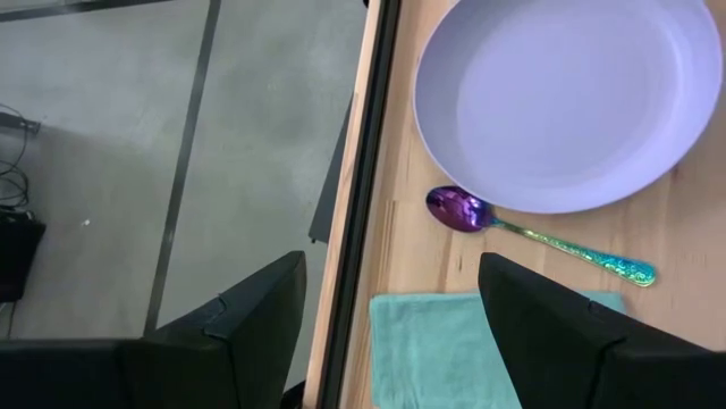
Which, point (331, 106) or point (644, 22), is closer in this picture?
point (644, 22)

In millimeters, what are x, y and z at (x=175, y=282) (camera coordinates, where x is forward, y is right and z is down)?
(1640, -854, 336)

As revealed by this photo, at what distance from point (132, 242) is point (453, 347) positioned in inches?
73.69

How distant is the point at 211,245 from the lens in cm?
158.8

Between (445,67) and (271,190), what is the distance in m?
1.22

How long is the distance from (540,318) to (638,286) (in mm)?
314

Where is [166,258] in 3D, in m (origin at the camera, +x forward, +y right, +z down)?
(1.679, -0.916, 0.234)

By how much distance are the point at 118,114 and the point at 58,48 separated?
31.09 inches

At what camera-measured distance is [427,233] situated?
390 millimetres

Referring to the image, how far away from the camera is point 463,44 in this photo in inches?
15.24

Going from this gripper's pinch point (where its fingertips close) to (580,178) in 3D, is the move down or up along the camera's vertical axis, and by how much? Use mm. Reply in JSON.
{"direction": "up", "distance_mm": 45}

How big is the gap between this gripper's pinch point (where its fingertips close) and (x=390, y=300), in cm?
28.8

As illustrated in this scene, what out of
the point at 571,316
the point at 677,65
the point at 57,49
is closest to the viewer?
the point at 571,316

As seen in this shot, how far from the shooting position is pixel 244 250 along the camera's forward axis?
4.983ft

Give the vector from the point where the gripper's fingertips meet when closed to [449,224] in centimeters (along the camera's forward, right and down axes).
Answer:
(25.6, 7.4, -0.2)

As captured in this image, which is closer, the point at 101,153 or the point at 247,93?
the point at 247,93

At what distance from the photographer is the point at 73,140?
80.96 inches

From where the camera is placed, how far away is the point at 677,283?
305 mm

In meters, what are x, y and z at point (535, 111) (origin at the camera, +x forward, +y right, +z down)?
(0.363, 0.170, -0.095)

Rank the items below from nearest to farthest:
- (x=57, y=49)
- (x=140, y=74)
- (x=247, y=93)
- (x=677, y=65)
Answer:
(x=677, y=65) → (x=247, y=93) → (x=140, y=74) → (x=57, y=49)

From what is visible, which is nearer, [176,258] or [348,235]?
[348,235]

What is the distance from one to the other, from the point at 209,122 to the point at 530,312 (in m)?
1.82

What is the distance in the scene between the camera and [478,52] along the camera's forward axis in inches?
15.35

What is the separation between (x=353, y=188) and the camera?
41.4 cm

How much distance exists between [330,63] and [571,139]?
51.04 inches

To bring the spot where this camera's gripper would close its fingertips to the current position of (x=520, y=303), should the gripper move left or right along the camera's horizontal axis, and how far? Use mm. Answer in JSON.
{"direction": "right", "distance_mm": 26}

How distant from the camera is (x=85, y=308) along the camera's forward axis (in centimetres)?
184.1
